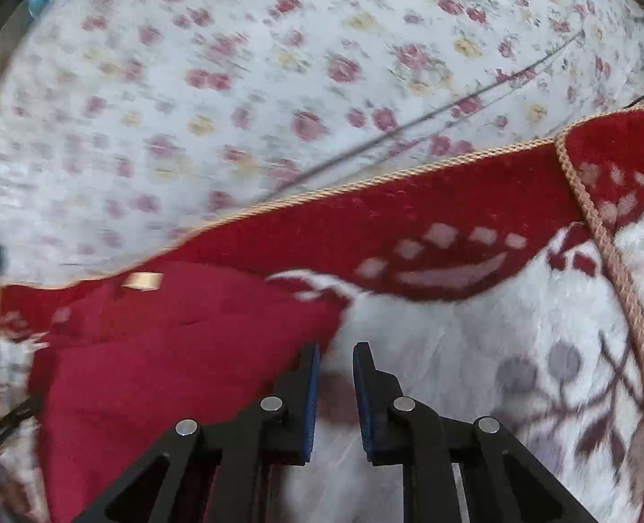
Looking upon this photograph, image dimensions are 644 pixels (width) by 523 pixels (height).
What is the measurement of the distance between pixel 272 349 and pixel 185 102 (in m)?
0.248

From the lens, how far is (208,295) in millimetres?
199

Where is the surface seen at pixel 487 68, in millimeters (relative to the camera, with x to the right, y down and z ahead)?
(150, -183, 176)

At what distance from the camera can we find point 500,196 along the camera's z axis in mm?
196

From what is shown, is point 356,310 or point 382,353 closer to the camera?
point 382,353

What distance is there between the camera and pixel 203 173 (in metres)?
0.252

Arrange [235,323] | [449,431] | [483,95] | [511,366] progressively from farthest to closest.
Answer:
[483,95] → [235,323] → [511,366] → [449,431]

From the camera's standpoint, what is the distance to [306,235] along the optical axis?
0.777ft

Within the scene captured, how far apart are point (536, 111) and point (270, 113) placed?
0.260 m

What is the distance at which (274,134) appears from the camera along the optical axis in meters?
0.230

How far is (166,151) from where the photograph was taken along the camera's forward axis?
0.242 metres

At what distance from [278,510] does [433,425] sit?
106 mm

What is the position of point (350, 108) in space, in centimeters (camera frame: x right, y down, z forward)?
(2.3, -13.3, 21.3)

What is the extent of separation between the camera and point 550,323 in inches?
4.80

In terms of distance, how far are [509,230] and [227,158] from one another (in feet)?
0.832

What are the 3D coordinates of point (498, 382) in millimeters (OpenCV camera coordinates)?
(93, 63, 114)

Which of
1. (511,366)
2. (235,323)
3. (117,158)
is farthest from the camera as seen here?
(117,158)

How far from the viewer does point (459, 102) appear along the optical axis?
19.8 centimetres

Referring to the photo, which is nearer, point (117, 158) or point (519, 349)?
point (519, 349)

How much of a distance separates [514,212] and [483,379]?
140mm

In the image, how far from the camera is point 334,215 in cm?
24.1

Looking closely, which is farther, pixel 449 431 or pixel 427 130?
pixel 427 130

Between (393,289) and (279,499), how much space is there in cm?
14.3
